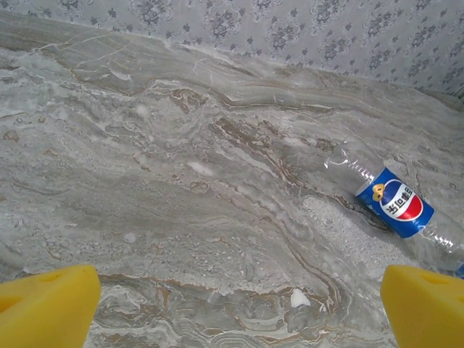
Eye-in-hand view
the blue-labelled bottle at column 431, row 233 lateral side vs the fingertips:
right
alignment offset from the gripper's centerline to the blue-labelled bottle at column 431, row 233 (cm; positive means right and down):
(23.0, 13.8)
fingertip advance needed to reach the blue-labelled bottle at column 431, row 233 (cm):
20.7
